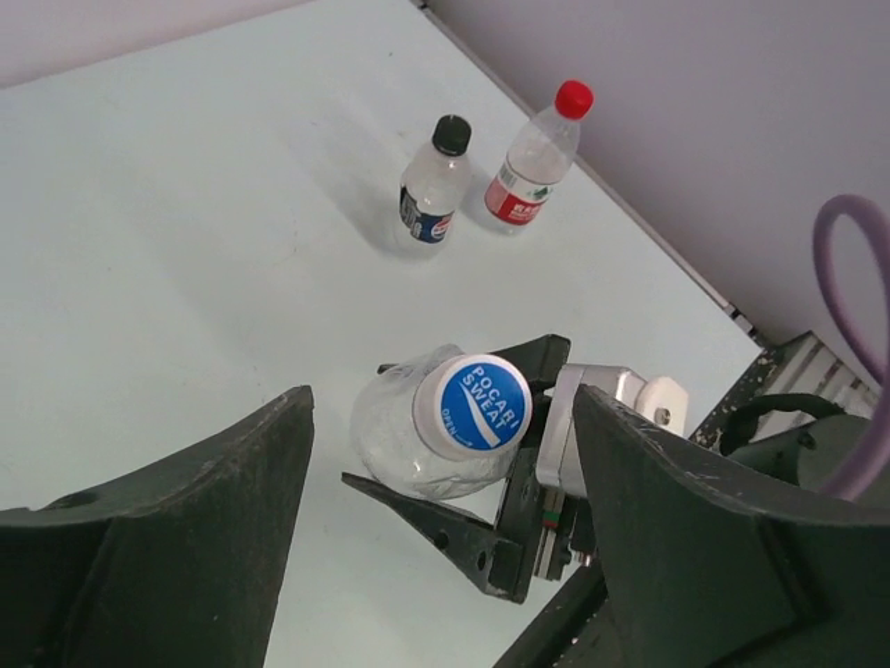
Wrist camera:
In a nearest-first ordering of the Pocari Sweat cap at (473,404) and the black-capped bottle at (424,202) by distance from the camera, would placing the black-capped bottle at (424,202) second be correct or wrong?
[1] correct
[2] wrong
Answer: 1
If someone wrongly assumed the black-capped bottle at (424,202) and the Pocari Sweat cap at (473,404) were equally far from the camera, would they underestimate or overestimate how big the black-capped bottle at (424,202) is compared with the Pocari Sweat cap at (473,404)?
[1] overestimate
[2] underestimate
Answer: 2
